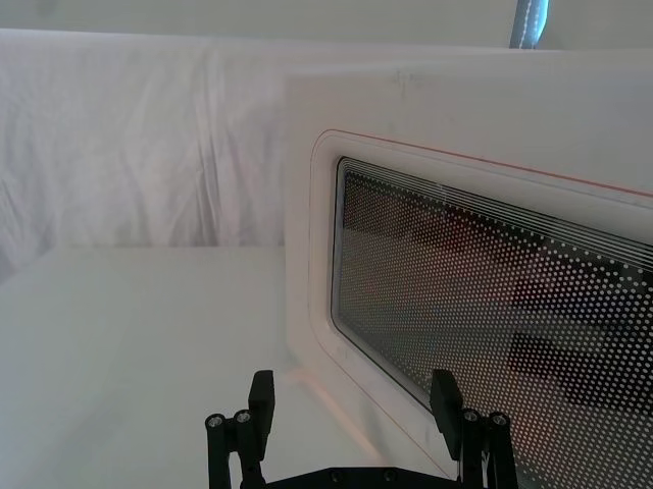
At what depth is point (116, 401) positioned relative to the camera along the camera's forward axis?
1.080 feet

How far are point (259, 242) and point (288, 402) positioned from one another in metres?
0.403

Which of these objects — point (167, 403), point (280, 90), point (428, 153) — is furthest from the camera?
point (280, 90)

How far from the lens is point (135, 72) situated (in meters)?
0.589

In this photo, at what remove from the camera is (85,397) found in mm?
332

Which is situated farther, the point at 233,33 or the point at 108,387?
the point at 233,33

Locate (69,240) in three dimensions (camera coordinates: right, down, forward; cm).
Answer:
(-42.8, -0.7, 66.1)

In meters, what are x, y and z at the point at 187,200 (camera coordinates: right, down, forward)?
(-0.233, -0.074, 0.663)

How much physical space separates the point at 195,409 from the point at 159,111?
466 millimetres

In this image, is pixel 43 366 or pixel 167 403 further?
pixel 43 366

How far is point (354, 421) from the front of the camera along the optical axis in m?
0.310

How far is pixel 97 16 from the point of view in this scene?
0.748 metres

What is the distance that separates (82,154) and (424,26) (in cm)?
68.9

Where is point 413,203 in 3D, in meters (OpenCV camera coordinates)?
(0.046, -0.023, 0.219)

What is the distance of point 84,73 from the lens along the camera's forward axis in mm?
582

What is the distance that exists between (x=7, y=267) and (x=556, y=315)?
0.803 metres

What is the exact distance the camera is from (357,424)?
0.307 meters

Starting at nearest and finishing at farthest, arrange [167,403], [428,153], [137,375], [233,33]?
[428,153] < [167,403] < [137,375] < [233,33]

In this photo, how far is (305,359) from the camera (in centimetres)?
35.9

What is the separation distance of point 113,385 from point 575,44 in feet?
3.547

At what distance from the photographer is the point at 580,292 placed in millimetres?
156

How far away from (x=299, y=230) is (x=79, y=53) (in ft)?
1.648

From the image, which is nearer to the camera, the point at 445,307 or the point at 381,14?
the point at 445,307
